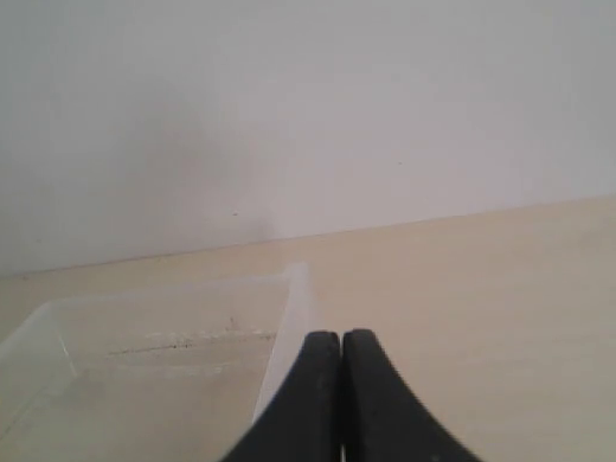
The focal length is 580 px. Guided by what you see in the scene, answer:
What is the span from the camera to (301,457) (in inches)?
2.93

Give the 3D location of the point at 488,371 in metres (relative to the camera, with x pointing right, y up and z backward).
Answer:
(0.131, -0.102, -0.424)

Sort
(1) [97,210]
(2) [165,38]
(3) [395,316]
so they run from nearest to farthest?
(3) [395,316] < (2) [165,38] < (1) [97,210]

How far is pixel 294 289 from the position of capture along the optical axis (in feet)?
1.488

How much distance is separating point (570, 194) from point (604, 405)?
0.343 metres

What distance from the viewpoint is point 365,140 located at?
642 millimetres

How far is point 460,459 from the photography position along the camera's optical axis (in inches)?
2.86

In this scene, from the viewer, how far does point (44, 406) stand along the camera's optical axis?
48.2cm

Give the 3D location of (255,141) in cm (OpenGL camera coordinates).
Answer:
(-5.9, 10.0, -65.2)

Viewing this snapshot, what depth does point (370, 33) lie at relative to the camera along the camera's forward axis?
58.5 cm

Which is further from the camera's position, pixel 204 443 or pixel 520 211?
pixel 520 211

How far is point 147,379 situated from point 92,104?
0.316m

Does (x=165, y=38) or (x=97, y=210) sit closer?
(x=165, y=38)

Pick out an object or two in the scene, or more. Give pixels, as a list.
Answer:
- clear box (293, 294)

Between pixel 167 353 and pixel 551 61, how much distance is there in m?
0.471

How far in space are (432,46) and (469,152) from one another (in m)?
0.126

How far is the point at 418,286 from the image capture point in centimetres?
55.0

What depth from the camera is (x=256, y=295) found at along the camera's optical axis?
488 millimetres
